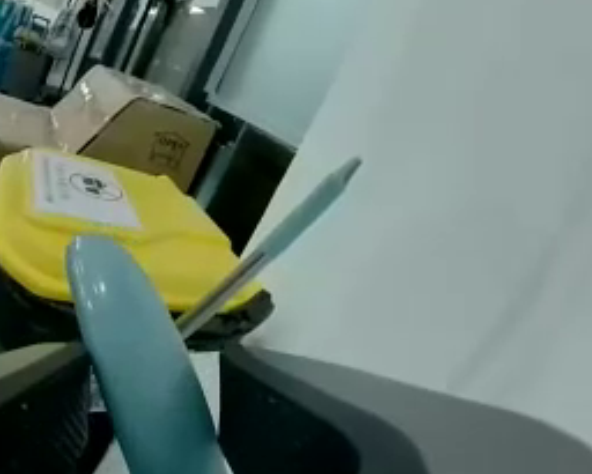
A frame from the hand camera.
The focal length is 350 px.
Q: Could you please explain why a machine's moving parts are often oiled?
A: Oil reduces friction and wear between the moving parts.
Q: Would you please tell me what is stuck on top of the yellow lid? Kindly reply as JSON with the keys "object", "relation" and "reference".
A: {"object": "white label", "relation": "on", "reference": "yellow lid"}
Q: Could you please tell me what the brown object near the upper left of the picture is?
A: A cardboard box
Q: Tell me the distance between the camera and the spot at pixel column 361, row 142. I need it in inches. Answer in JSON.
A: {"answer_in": 19.3}
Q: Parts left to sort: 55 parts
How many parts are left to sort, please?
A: 55 parts
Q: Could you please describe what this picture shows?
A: A gripper's dark jaws are around a smooth blue-green object, with a slim pen-like tool, a yellow-lidded container and a cardboard box beyond it, and a large pale surface on the right.
